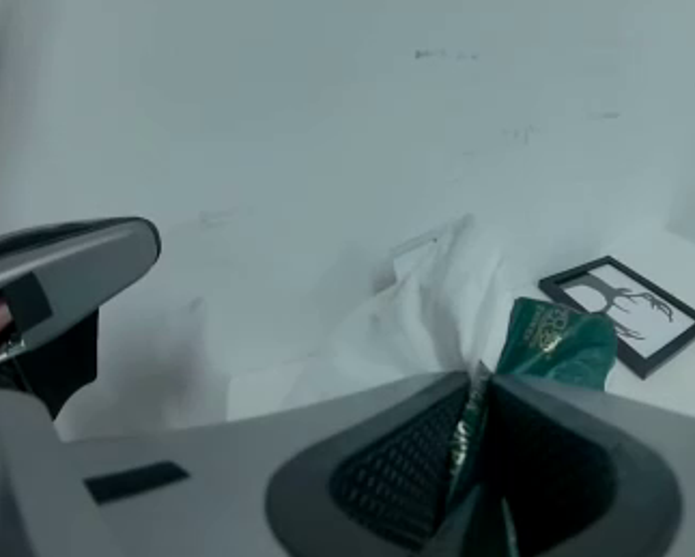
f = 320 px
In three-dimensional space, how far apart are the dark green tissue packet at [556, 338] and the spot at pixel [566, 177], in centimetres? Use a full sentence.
The distance of the dark green tissue packet at [556, 338] from the spot at pixel [566, 177] is about 34.6 cm.
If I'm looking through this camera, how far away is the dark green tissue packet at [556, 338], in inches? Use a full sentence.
The camera is separated from the dark green tissue packet at [556, 338] by 3.8 in.
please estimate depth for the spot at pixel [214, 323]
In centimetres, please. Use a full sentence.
Measured from the camera, the spot at pixel [214, 323] is 36.2 cm away.
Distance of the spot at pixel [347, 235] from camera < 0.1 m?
No.
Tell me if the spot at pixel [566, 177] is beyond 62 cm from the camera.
No.
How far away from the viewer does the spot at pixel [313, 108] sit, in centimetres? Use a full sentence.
Looking through the camera, the spot at pixel [313, 108] is about 26.6 cm away.
